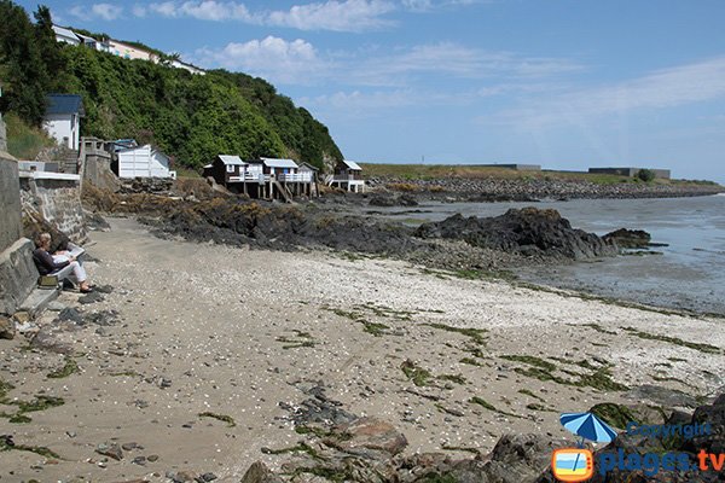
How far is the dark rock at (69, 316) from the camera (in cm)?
957.8
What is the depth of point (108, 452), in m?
5.574
